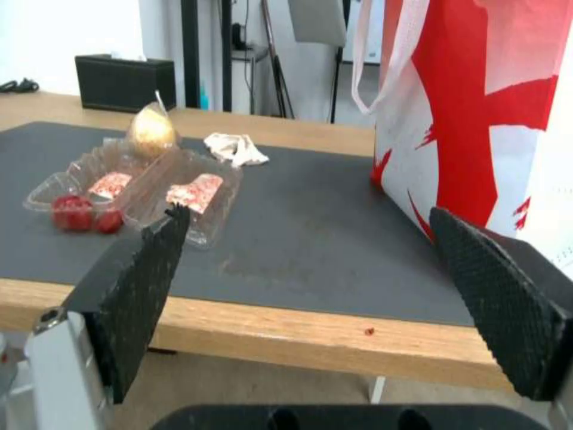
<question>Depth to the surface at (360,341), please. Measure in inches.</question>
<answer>9.6 in</answer>
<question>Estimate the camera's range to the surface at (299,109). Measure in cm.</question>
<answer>280.5 cm</answer>
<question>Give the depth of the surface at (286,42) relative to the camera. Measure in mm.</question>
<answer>2613 mm</answer>
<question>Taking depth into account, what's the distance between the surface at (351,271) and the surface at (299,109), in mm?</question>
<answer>2617 mm</answer>
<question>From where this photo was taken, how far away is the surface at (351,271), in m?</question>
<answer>0.317 m</answer>
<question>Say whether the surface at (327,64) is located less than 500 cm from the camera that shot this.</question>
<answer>yes</answer>
